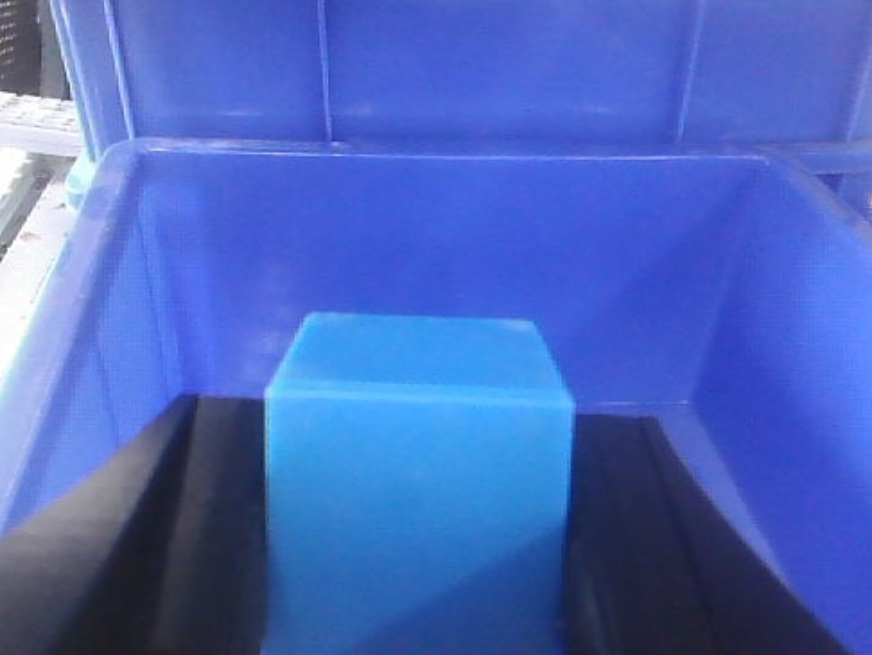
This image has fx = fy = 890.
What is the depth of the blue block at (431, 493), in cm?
10.1
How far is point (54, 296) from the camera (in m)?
0.336
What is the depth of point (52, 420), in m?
0.288
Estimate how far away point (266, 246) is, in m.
0.460
